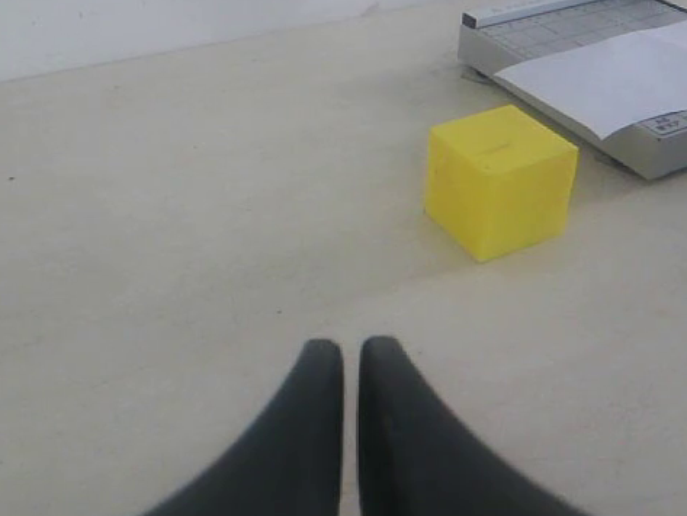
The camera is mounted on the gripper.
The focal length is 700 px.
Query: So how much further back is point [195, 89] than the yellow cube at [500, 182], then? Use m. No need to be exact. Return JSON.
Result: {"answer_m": 0.21}
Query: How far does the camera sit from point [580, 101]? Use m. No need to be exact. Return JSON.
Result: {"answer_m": 0.47}
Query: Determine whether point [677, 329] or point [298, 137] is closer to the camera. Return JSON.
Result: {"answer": "point [677, 329]"}
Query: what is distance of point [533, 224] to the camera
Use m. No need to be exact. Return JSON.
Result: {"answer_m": 0.40}
